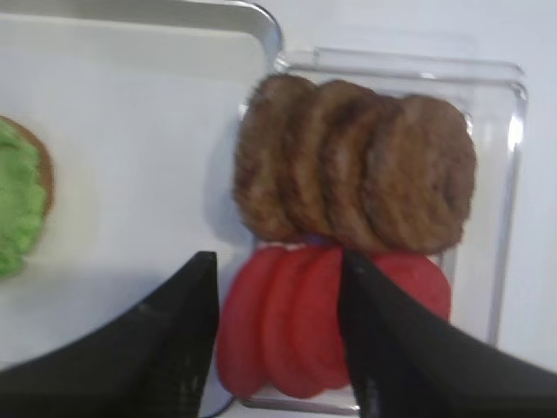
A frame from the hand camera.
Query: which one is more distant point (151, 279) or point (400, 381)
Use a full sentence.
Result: Checking point (151, 279) against point (400, 381), the farther from the camera turns out to be point (151, 279).
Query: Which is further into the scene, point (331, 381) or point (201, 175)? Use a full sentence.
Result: Between point (331, 381) and point (201, 175), the object deeper in the scene is point (201, 175).
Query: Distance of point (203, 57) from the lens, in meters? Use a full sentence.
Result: Relative to the camera, point (203, 57) sits at a depth of 0.277 m.
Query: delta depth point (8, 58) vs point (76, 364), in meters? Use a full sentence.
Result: From the viewpoint, point (8, 58) is farther than point (76, 364) by approximately 0.219 m.
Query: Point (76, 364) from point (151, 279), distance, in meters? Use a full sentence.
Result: The distance of point (76, 364) from point (151, 279) is about 0.220 m.
